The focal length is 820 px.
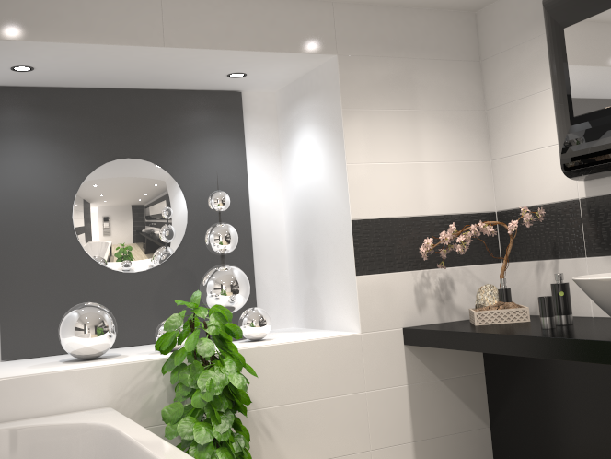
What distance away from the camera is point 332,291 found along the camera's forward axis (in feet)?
14.1

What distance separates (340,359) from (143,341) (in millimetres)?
1125

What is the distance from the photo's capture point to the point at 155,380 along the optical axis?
361cm

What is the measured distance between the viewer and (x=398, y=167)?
13.8 feet

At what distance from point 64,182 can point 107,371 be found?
1.23 meters

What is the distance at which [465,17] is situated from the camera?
14.6 ft

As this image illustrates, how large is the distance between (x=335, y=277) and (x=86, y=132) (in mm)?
1541

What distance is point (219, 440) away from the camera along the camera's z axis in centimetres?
330

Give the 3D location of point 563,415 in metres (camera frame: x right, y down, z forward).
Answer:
(1.19, 0.85, 3.78)

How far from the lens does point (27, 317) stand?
4195 millimetres

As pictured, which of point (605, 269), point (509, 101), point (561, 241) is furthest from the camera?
point (509, 101)

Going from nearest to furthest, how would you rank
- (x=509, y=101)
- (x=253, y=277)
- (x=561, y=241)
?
1. (x=561, y=241)
2. (x=509, y=101)
3. (x=253, y=277)

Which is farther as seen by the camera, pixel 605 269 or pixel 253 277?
pixel 253 277

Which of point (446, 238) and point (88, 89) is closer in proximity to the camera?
point (446, 238)

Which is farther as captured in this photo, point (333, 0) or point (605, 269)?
point (333, 0)

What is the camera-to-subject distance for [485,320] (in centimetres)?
391

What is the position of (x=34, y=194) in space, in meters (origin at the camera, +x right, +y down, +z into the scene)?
(-1.40, -0.19, 4.25)

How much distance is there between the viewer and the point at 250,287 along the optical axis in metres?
4.69

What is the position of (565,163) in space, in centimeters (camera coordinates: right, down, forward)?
(117, -30, 363)

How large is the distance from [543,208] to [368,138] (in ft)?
3.12

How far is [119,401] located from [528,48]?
2.60 m

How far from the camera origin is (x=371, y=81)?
4.17 meters

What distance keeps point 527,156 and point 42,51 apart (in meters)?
2.42
